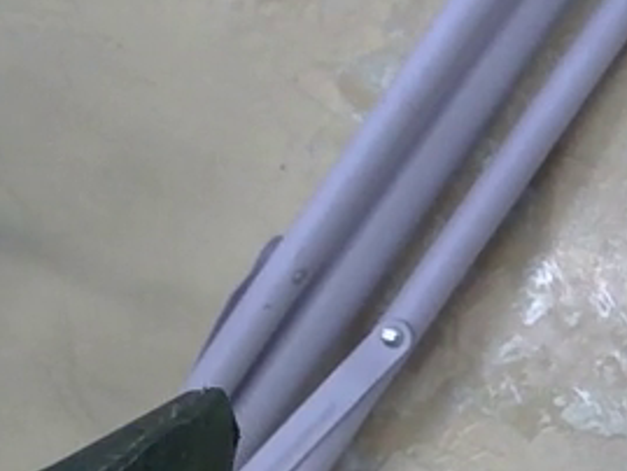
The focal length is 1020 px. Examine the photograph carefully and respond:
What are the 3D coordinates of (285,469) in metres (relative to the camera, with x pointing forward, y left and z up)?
(0.315, 0.008, -0.072)

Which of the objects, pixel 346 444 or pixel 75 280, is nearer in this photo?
pixel 346 444

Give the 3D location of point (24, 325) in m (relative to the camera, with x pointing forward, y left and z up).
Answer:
(0.451, 0.118, -0.038)

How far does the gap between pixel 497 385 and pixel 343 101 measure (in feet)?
0.406

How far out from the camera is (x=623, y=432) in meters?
0.279

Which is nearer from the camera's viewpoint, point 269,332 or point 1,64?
point 269,332

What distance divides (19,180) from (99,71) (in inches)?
2.40

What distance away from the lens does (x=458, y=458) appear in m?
0.310

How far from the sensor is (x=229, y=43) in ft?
1.366

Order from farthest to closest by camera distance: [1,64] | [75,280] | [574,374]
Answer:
[1,64]
[75,280]
[574,374]

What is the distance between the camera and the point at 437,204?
1.069ft

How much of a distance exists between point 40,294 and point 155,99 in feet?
0.313

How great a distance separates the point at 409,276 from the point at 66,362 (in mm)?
174

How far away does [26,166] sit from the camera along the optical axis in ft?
1.561

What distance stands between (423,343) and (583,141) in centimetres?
8.3

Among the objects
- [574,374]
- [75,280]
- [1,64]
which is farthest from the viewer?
[1,64]

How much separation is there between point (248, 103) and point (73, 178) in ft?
0.313

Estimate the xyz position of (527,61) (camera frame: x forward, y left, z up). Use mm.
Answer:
(304, -65, 53)

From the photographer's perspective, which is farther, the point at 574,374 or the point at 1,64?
the point at 1,64

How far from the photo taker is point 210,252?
39.5cm

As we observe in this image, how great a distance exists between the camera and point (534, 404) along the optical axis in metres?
0.298

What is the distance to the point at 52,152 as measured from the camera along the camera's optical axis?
1.534 feet

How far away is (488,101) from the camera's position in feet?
0.996
